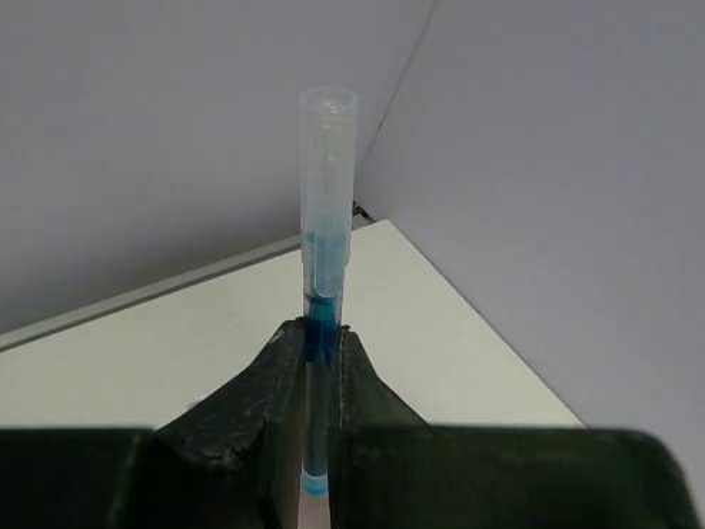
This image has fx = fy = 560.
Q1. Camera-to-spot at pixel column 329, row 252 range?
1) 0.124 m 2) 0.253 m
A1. 1)

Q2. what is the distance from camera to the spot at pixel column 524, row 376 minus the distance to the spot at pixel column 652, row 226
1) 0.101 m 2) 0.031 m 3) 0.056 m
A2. 1)

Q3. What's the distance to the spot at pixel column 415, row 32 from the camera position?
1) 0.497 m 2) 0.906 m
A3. 1)

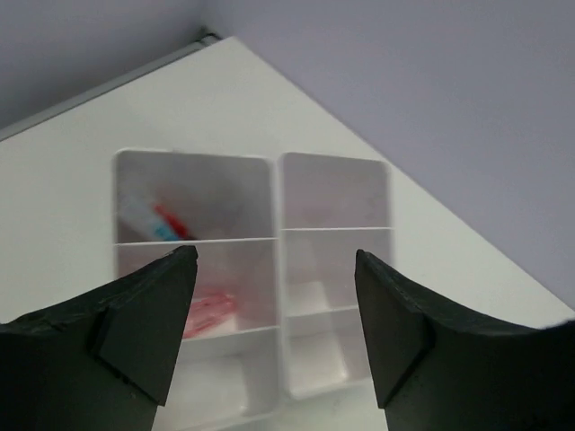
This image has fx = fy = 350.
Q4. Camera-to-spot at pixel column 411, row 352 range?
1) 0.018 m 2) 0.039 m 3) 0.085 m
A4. 3)

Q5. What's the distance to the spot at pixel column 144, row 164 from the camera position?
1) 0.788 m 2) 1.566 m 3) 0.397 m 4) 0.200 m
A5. 4)

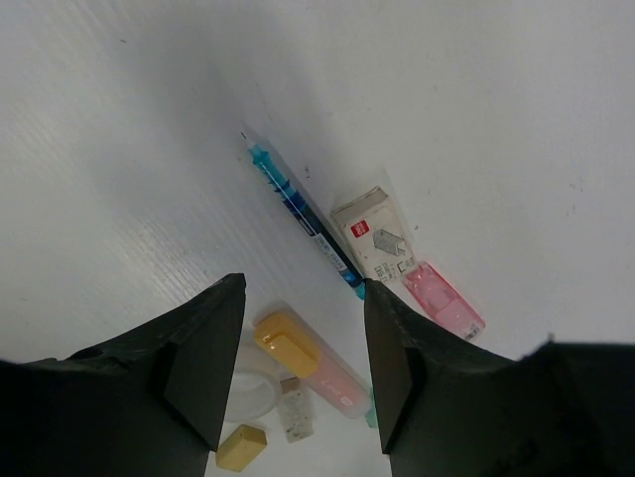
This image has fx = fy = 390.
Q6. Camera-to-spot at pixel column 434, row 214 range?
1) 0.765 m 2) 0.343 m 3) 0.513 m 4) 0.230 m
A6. 4)

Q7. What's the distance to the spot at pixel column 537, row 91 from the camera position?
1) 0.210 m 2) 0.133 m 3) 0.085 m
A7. 1)

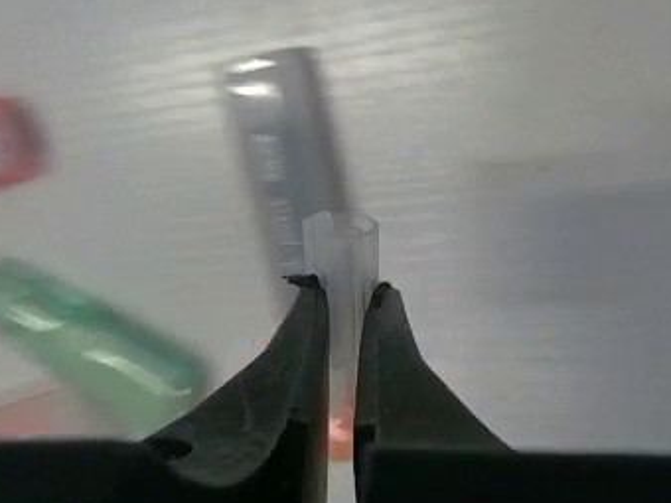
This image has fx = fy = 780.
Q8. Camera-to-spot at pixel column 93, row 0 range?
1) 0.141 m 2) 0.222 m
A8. 2)

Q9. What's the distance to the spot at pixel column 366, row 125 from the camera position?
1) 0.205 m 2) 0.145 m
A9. 1)

